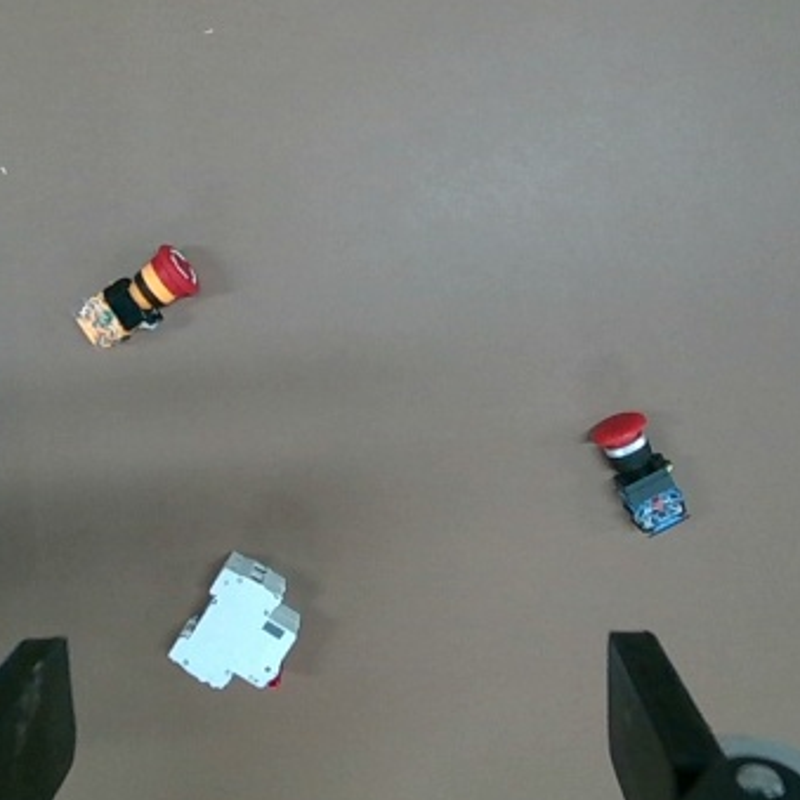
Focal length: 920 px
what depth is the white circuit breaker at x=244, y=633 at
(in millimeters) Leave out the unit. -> 605
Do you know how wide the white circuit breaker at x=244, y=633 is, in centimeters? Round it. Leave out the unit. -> 6
